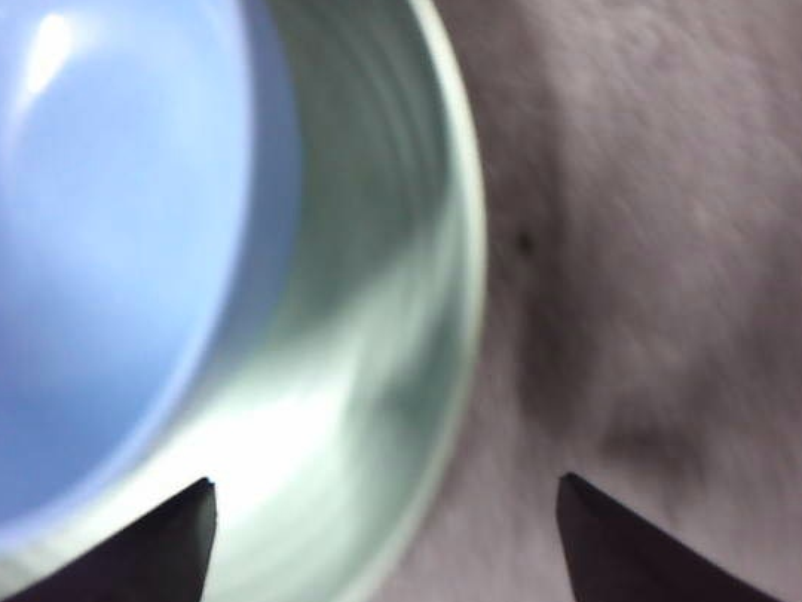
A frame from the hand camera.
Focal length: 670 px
lateral delta fingertips to the blue bowl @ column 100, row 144
A rough figure will do. The horizontal offset in the image from the tool tip to the blue bowl is 3 inches left.
How far ahead of the fingertips, along the approach axis, is the blue bowl? A rough figure will do. Ignoring sideways offset, the blue bowl is ahead of the fingertips along the gripper's pointing direction by 3 inches.
Tell me the up/down offset of the blue bowl relative to the end effector's line of sight in the wrist image. A rough figure will do. From the hand camera's perspective, the blue bowl is offset from the gripper centerline by 2 inches up.
